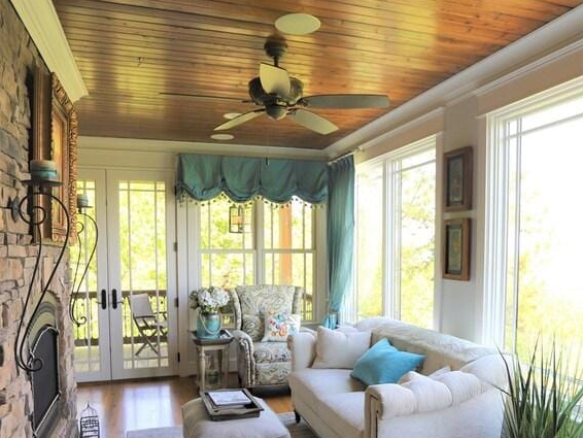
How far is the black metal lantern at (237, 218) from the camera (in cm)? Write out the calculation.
Opposite edges: (236, 204), (236, 234)
Physical span ≈ 36.5 cm
Span in the image = 234 − 204 = 30 px
Focal length ≈ 510 px
Depth = focal length × physical span ÷ span in the image = 510 × 36.5 ÷ 30 = 620.5 cm
